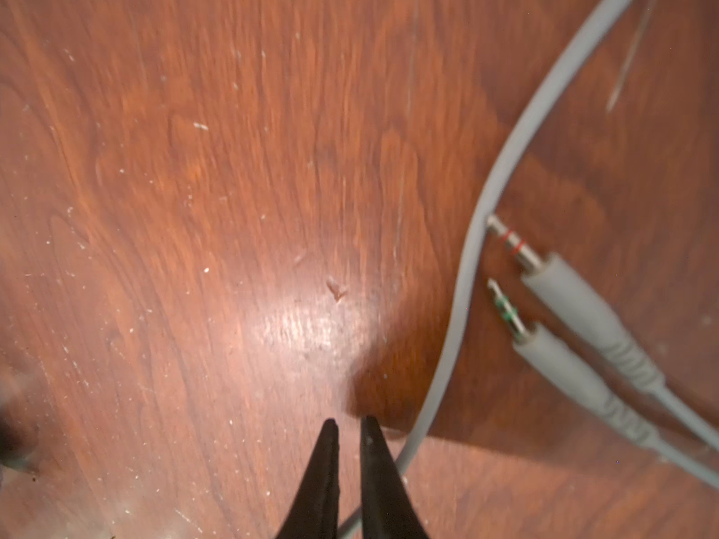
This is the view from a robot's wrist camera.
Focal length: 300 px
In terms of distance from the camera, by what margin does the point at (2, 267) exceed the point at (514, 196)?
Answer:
The point at (2, 267) is 7.2 centimetres farther back.
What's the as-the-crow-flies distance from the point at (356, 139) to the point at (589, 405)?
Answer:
That's roughly 8.4 centimetres.
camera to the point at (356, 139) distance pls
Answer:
Estimated at 7.4 centimetres.
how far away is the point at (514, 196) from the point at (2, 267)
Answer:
Around 22.1 centimetres.
